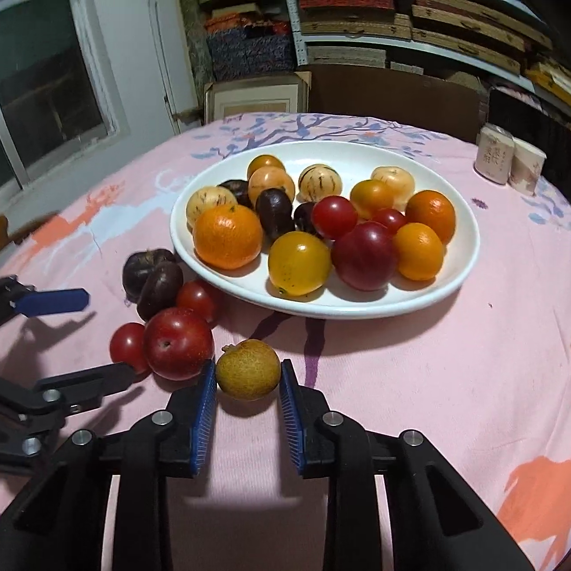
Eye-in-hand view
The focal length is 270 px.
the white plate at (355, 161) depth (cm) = 26.3
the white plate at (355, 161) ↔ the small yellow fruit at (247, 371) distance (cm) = 27.1
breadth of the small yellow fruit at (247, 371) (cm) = 2.9
